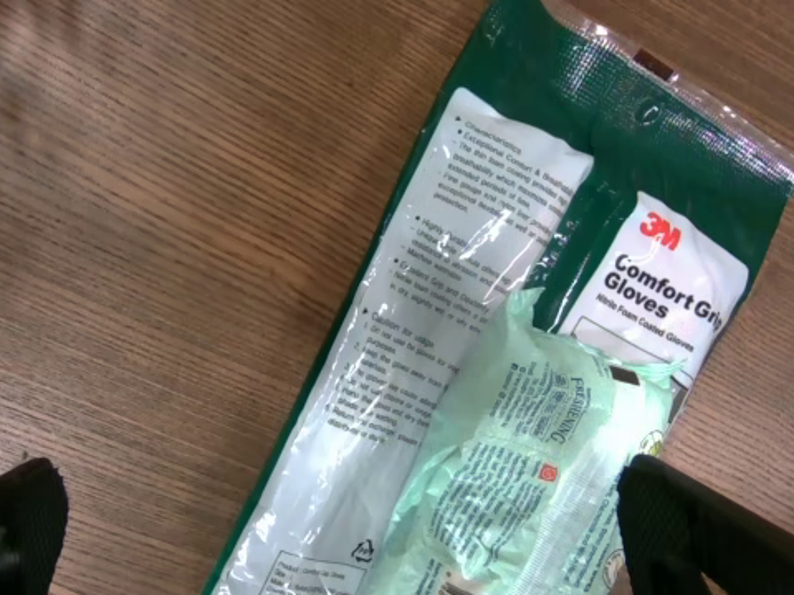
Input: hmm, the green glove pack at x=478, y=298... left of my hand or right?
Output: To bring the tool in line with the green glove pack at x=478, y=298, nudge it right.
Input: find the forward offset of the green glove pack at x=478, y=298 from the fingertips along the tool axis
Output: Moving straight along its axis, the tool tip reaches the level of the green glove pack at x=478, y=298 after 9.3 centimetres.
